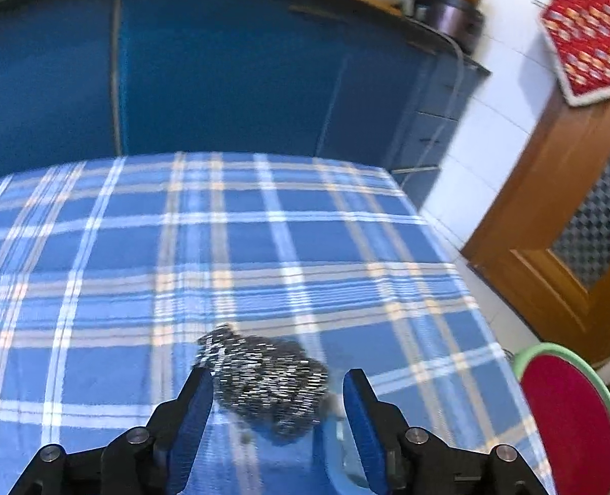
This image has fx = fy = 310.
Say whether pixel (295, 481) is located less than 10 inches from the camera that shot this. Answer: Yes.
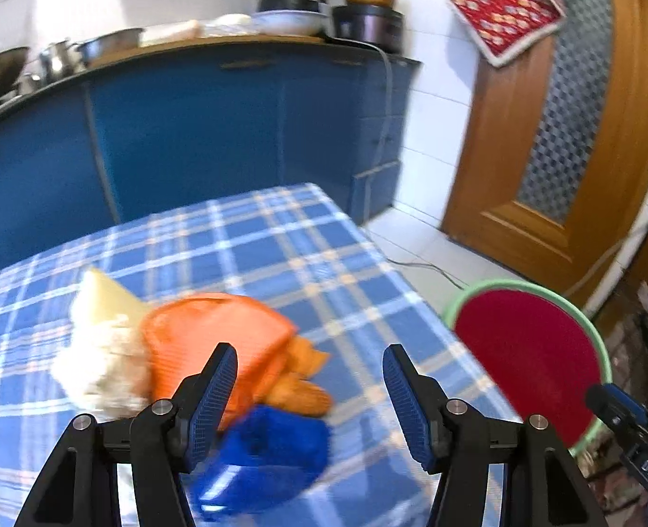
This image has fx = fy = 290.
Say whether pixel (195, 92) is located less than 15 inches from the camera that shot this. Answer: No.
